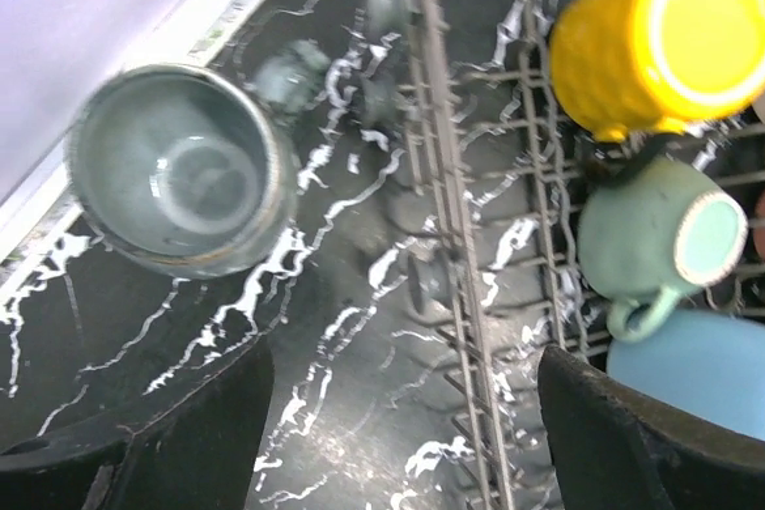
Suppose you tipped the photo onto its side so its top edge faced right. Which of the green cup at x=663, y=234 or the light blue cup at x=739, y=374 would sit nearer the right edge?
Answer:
the green cup
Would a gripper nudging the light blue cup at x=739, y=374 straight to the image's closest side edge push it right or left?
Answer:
right
